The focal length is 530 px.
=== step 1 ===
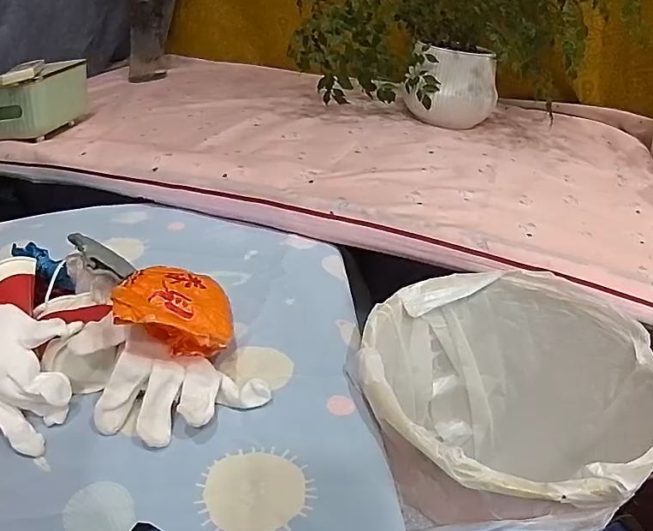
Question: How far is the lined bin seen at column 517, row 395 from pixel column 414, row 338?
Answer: 5.8 inches

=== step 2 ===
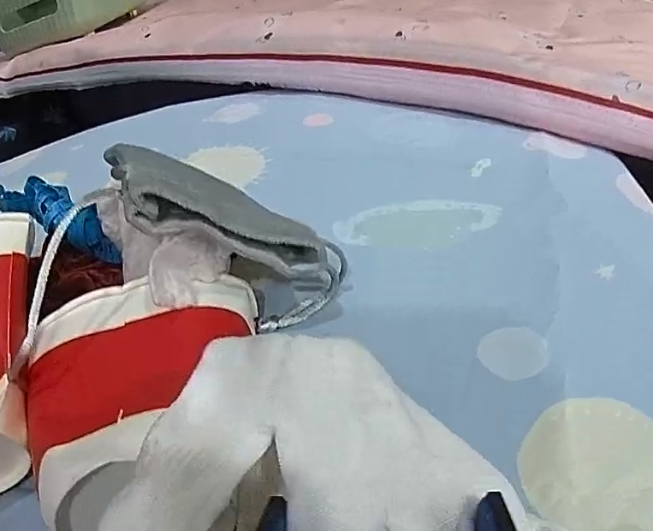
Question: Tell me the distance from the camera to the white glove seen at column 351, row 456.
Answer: 4.3 inches

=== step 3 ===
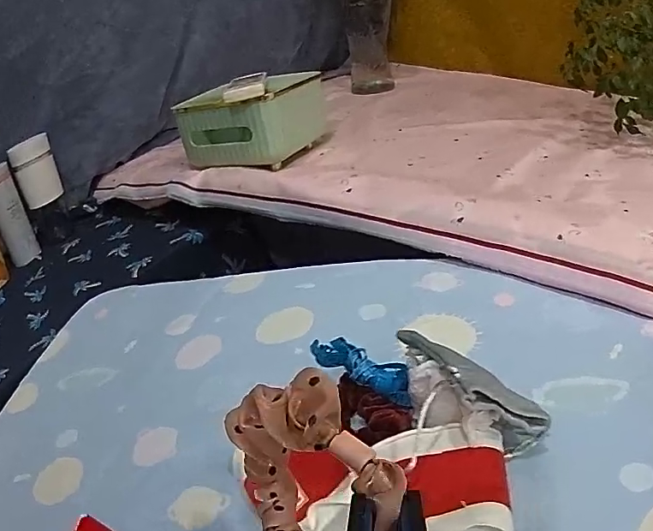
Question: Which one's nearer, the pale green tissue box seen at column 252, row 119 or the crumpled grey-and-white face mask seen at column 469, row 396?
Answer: The crumpled grey-and-white face mask

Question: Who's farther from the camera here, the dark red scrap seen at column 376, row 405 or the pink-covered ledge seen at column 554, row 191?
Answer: The pink-covered ledge

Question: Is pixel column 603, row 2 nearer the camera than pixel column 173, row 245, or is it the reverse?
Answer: Pixel column 603, row 2

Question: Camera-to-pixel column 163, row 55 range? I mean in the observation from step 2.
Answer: 16.3 inches

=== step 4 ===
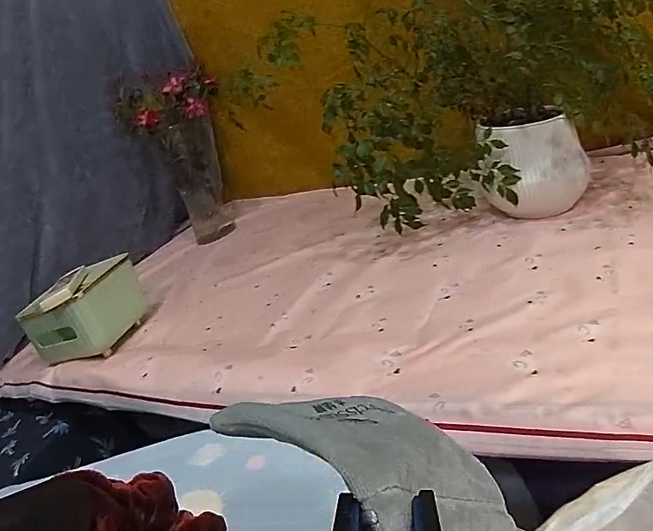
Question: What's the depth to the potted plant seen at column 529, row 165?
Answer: 25.5 inches

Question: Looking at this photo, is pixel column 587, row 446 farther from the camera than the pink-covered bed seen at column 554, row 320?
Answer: Nope

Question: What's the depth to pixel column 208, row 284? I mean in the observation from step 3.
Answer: 23.1 inches

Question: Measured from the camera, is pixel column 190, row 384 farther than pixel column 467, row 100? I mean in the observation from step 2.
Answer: Nope

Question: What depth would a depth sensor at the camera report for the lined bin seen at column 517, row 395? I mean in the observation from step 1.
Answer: 20.0 inches

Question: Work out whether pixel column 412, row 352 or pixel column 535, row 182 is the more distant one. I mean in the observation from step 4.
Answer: Pixel column 535, row 182

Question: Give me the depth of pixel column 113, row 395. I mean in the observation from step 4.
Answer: 25.7 inches

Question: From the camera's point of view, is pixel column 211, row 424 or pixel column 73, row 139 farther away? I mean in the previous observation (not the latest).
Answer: Pixel column 73, row 139

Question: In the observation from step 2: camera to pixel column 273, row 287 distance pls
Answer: 7.4 inches

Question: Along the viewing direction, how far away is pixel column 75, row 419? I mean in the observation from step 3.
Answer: 17.1 inches

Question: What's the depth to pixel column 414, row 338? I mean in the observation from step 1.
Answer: 17.9 inches

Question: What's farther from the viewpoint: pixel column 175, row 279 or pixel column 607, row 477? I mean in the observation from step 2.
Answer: Pixel column 175, row 279

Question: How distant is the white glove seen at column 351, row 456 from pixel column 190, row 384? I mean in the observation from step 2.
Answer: 1.7 inches

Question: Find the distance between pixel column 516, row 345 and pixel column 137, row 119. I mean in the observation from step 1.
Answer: 28.2 inches

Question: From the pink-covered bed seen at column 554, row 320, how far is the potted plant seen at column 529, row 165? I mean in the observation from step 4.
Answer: 10.5 inches

